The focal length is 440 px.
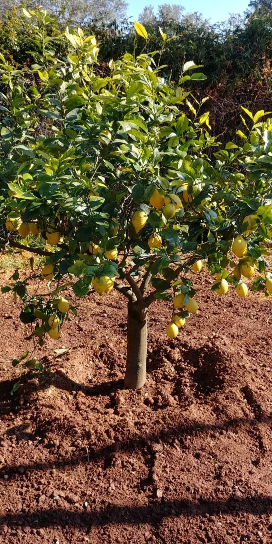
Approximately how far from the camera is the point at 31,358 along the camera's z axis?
2.71 meters

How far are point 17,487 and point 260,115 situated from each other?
71.7 inches

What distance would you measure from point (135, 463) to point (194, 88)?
513cm

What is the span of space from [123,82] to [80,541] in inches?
68.7

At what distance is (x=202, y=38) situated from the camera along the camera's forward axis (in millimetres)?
5800

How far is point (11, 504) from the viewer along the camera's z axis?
5.82ft

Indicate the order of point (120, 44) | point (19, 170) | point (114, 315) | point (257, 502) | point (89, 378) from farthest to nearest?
point (120, 44), point (114, 315), point (89, 378), point (257, 502), point (19, 170)

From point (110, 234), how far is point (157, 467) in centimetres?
112

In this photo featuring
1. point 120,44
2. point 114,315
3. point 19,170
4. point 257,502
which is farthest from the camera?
point 120,44

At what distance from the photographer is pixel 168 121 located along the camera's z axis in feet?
5.13

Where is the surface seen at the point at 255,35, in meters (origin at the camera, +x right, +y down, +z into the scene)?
(1.68, -3.31, 6.01)

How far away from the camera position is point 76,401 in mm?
2302

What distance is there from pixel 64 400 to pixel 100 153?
1353 mm

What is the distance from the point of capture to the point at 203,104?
6.05 meters

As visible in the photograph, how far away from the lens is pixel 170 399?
231cm

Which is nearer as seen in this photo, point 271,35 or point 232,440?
point 232,440

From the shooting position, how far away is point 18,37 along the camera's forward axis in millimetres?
4926

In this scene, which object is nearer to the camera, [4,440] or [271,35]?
[4,440]

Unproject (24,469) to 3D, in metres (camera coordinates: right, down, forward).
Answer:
(-0.48, 0.85, 1.92)

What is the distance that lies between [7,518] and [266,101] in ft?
19.8

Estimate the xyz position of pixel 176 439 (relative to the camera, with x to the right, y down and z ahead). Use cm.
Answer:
(19, 78, 205)

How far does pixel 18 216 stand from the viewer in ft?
5.06

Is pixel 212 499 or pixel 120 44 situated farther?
pixel 120 44
